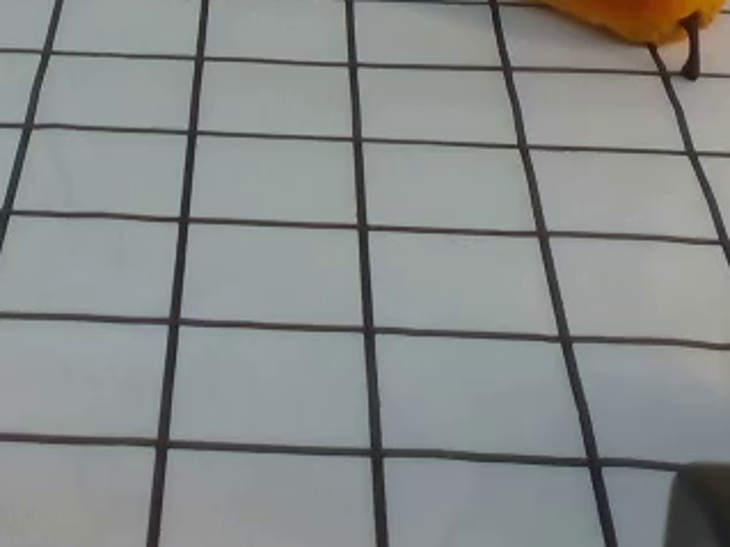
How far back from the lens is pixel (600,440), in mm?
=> 337 mm
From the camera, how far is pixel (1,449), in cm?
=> 31.8 cm
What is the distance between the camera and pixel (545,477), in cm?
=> 32.7 cm
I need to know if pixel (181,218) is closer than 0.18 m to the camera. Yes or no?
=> no
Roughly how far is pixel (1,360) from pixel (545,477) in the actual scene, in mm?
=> 133 mm
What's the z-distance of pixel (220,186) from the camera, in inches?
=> 15.6 in
